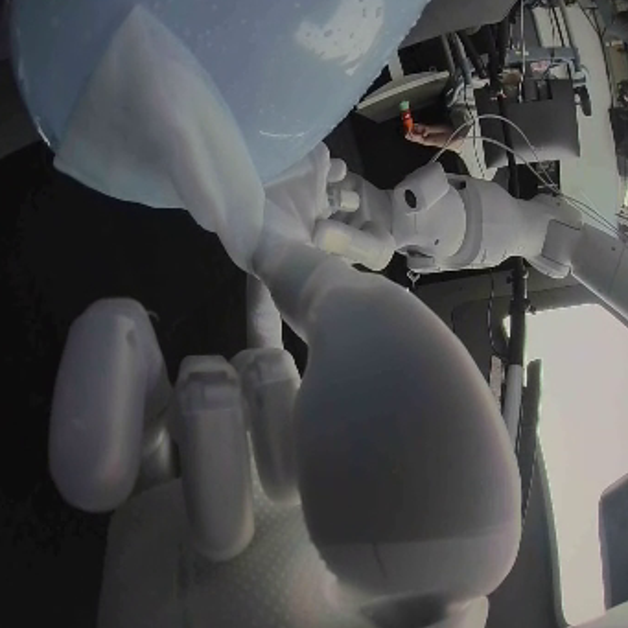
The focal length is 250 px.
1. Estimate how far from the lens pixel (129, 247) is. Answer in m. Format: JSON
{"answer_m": 0.48}
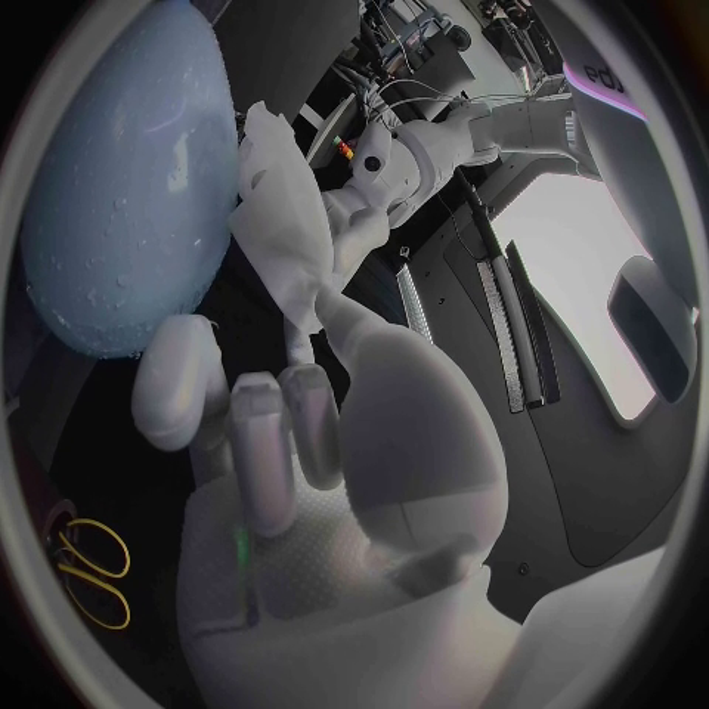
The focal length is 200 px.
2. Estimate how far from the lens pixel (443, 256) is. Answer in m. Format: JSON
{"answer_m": 2.26}
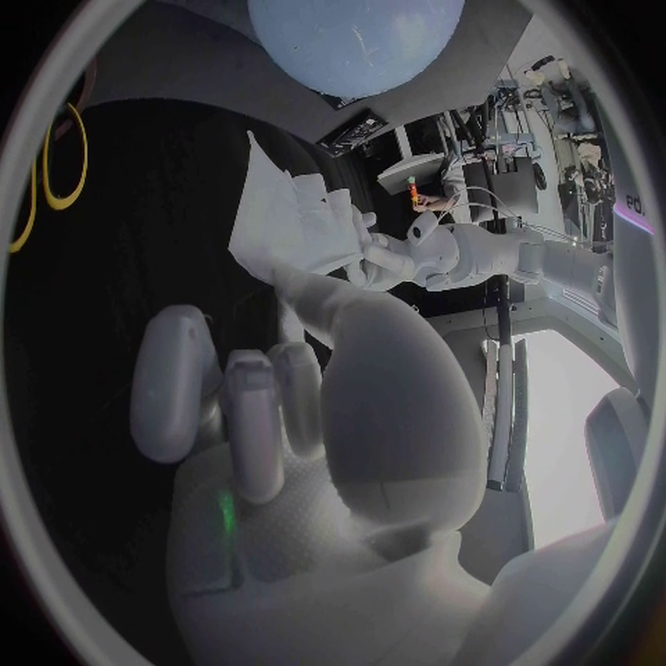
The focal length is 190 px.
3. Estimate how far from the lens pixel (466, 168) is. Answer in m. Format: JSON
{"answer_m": 0.90}
